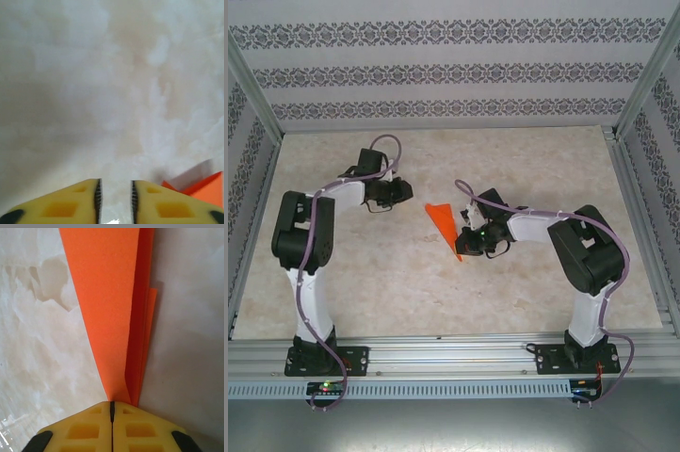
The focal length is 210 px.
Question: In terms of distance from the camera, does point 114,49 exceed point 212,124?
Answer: no

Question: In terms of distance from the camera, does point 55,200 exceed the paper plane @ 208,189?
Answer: no

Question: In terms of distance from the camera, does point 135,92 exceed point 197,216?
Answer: yes

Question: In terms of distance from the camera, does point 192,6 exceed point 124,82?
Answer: yes

